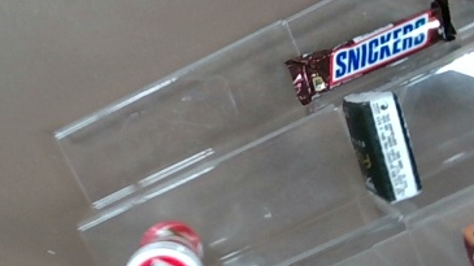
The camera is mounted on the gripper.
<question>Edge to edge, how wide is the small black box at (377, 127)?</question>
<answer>Approximately 3.7 cm.</answer>
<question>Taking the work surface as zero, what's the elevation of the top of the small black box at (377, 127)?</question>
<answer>Its top is 14.3 cm up.</answer>
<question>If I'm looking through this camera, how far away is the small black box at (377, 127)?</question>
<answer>That's 33.8 cm.</answer>
